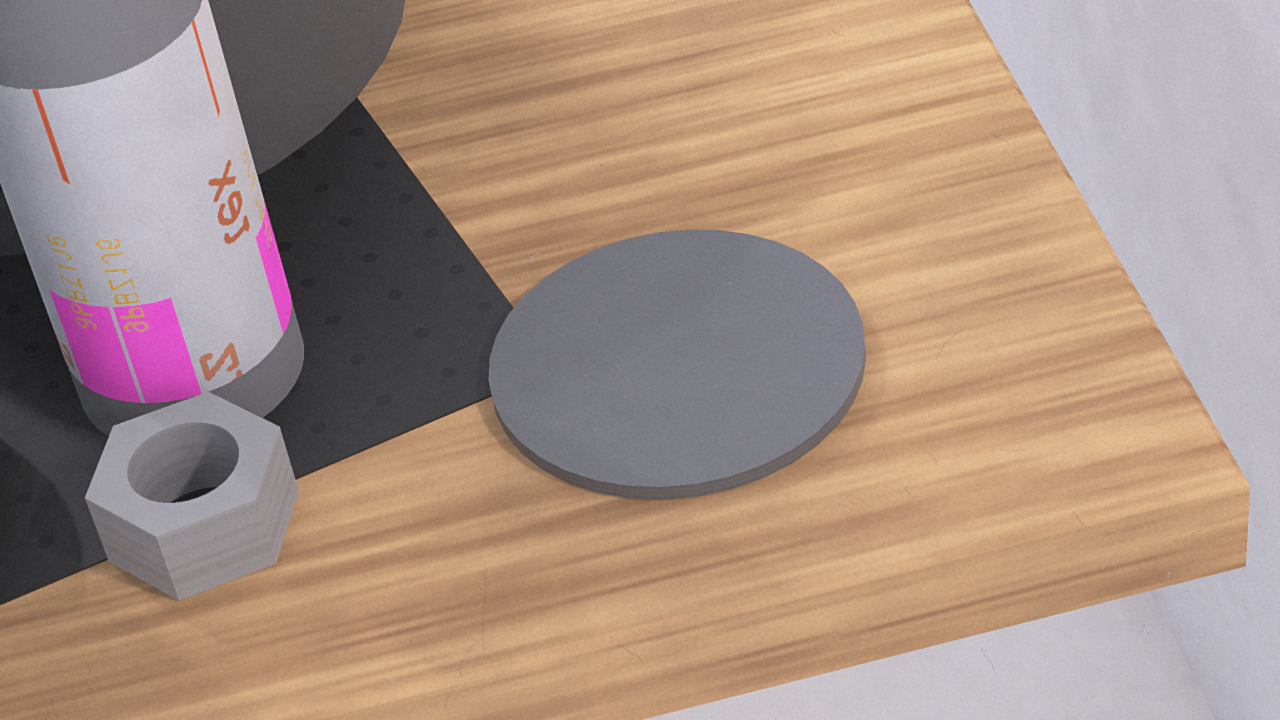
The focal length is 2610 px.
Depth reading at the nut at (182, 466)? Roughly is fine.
58 cm
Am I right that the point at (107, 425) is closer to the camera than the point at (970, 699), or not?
Yes
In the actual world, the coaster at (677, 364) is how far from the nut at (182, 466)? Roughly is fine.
11 cm
